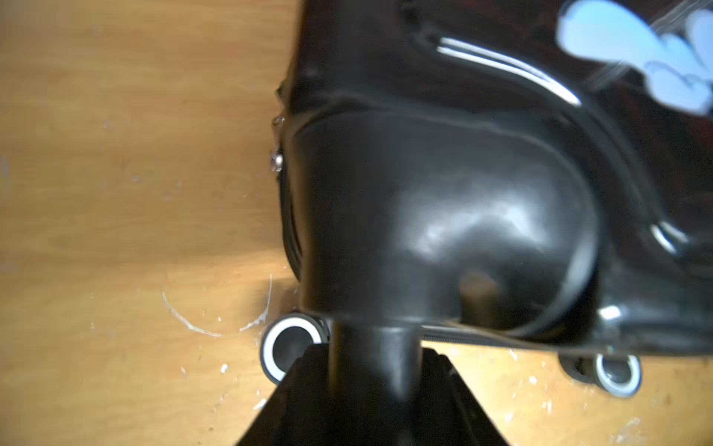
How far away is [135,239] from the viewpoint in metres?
0.233

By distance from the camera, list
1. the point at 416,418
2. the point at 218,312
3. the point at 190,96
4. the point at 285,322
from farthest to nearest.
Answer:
the point at 190,96 → the point at 218,312 → the point at 285,322 → the point at 416,418

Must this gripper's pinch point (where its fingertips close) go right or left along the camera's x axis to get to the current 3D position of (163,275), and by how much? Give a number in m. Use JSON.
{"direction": "left", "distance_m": 0.183}

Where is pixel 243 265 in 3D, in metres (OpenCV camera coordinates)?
(-0.115, 0.041, 0.249)

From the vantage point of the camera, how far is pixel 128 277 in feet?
0.741

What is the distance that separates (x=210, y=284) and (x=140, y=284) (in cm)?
5.9

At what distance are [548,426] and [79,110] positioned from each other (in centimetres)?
59.6

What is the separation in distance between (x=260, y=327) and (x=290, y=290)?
4.3cm

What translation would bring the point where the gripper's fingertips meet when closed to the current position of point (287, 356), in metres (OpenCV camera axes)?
(-0.057, 0.051, 0.107)

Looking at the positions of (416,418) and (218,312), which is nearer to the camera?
(416,418)

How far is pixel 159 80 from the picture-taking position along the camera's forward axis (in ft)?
0.877

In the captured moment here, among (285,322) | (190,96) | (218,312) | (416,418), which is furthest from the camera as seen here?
(190,96)

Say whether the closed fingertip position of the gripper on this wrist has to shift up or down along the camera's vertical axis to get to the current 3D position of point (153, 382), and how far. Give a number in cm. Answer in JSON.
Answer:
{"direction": "down", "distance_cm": 8.0}

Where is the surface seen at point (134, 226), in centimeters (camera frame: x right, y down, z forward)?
(-21.1, 0.4, 23.5)

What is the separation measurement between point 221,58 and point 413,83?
31.9 centimetres

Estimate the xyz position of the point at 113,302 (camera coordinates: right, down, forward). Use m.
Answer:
(-0.218, 0.067, 0.220)

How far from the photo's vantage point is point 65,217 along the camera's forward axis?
22.4 cm

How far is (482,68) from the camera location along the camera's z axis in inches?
2.81

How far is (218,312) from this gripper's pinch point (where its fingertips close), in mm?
196

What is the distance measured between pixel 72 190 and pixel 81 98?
90 millimetres

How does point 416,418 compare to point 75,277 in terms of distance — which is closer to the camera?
point 416,418

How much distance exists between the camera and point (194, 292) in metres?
0.235

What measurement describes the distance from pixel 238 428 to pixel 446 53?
0.975ft

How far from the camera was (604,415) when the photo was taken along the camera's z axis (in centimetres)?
30.8

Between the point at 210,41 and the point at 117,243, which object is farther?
the point at 210,41

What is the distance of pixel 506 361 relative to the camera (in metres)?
0.293

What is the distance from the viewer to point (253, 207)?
262 millimetres
